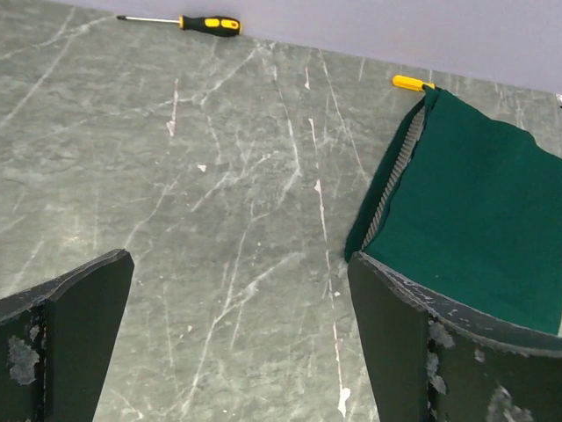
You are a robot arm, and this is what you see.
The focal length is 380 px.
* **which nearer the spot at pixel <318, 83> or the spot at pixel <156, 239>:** spot at pixel <156, 239>
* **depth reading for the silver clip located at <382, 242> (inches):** No silver clip visible.
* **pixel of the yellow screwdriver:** <412, 82>
